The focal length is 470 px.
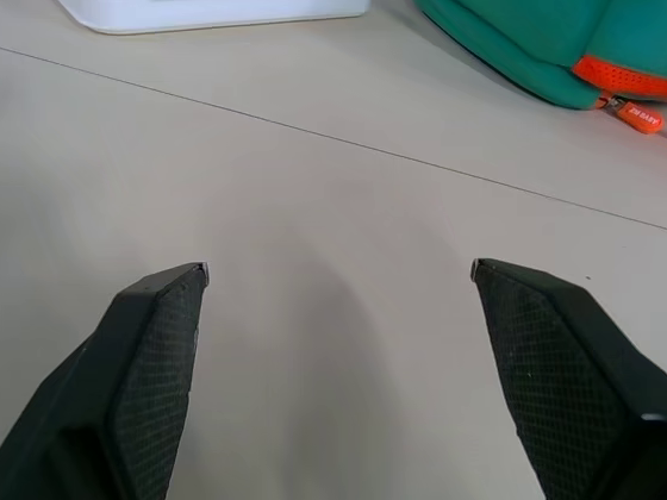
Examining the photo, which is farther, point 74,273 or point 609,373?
point 74,273

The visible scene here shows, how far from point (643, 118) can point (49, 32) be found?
36.0 centimetres

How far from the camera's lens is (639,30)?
267 mm

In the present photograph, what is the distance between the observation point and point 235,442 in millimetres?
106

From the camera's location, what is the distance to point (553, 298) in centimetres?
7.4

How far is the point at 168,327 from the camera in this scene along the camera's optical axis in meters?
0.075

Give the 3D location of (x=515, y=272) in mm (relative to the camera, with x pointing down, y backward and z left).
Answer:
(4, -87, -33)

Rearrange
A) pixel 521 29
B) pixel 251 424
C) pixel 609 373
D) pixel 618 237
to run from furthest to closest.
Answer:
pixel 521 29
pixel 618 237
pixel 251 424
pixel 609 373

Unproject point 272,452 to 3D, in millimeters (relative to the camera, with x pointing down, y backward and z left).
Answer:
(47, -107, 14)

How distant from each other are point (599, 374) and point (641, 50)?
0.287 meters

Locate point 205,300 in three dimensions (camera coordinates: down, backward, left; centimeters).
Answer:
(1.5, -13.3, 3.7)

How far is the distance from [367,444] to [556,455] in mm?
53

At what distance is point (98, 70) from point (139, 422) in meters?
0.202

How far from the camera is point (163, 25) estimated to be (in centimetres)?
24.8

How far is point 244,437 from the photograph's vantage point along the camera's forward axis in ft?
0.352

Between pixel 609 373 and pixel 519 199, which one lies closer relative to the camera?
pixel 609 373

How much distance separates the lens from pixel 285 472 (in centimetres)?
10.5

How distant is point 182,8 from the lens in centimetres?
25.0

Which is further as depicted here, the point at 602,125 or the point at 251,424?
the point at 602,125

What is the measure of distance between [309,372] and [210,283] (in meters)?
0.040

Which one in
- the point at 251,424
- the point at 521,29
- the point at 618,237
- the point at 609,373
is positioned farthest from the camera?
the point at 521,29

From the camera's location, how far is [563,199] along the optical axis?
229mm

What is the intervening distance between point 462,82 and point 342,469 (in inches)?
10.96
